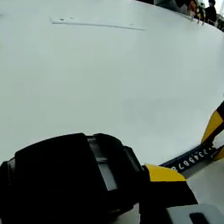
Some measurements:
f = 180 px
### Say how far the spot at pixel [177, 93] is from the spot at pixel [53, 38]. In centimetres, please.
Around 27.3 centimetres.

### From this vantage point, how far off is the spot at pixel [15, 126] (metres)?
I'd estimate 0.174 metres.

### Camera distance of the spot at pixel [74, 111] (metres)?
Roughly 0.217 metres from the viewpoint.

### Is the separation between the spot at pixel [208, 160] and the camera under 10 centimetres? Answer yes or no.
no

